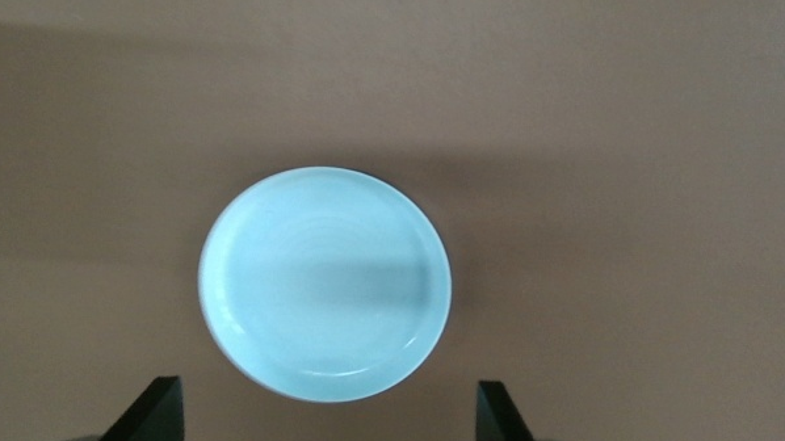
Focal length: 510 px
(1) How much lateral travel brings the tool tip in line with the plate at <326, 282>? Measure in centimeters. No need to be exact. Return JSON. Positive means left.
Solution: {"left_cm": 2}
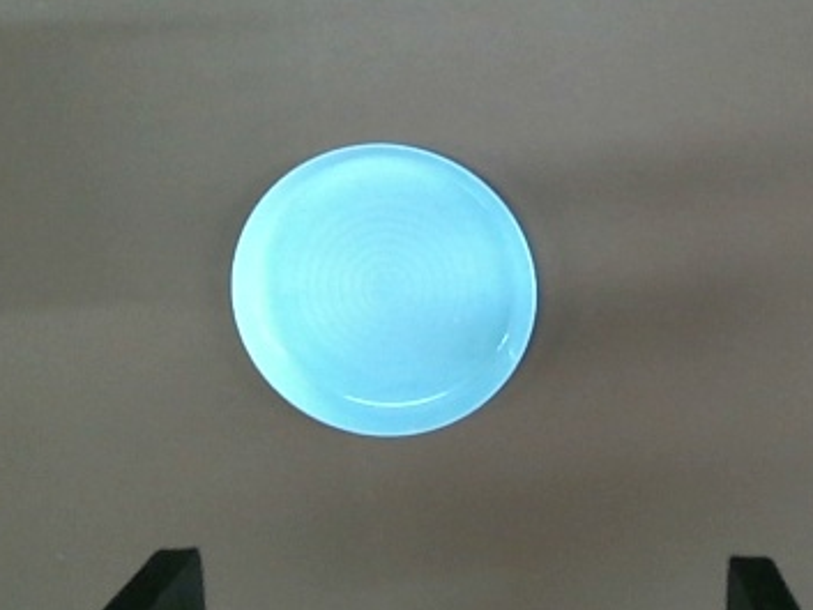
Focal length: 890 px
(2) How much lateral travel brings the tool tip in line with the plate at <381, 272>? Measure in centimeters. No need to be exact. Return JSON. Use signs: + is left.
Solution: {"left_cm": 8}
